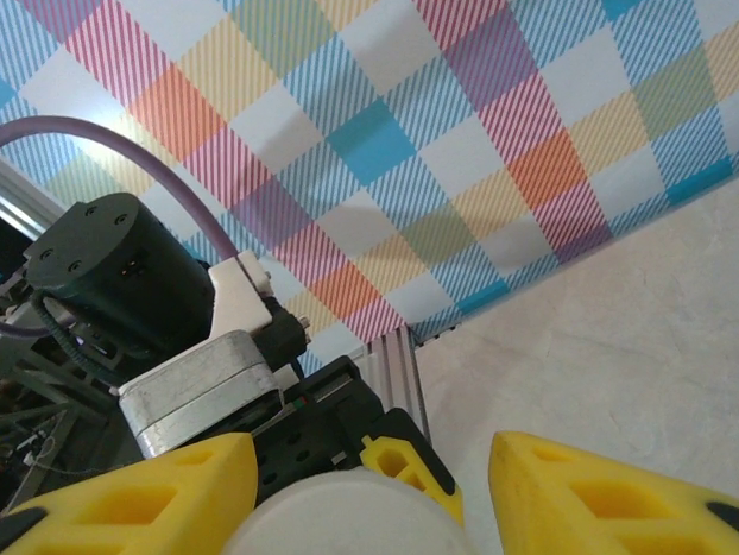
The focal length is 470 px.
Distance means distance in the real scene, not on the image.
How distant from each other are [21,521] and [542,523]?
7.1 cm

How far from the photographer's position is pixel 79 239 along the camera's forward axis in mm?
204

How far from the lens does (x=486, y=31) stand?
53.8 centimetres

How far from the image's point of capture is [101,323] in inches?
8.06

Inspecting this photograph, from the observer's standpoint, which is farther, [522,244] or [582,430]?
[522,244]

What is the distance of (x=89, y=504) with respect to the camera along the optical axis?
0.210 feet

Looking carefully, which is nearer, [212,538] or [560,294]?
[212,538]

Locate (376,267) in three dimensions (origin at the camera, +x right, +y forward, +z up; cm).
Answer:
(1.0, 72.7, 1.5)

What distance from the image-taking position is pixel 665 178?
2.181 feet

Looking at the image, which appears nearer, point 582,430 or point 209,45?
point 582,430

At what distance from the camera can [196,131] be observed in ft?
1.939

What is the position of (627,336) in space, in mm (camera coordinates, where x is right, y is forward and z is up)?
(301, 543, -69)

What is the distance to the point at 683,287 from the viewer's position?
542 mm

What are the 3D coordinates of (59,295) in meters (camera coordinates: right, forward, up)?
(-0.128, 0.190, -0.007)

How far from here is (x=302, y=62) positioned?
0.549 metres

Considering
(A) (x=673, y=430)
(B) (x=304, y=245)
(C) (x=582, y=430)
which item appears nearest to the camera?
(A) (x=673, y=430)

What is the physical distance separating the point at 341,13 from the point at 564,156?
1.126 ft

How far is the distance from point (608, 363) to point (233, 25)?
0.575 metres

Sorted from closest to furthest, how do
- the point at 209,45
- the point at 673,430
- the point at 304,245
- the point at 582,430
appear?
the point at 673,430 → the point at 582,430 → the point at 209,45 → the point at 304,245

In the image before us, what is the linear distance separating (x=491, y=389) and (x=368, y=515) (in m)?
0.575

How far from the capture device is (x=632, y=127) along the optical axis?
0.616 m

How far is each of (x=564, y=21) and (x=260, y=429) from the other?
565 millimetres

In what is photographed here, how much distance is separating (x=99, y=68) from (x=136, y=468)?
0.614 m
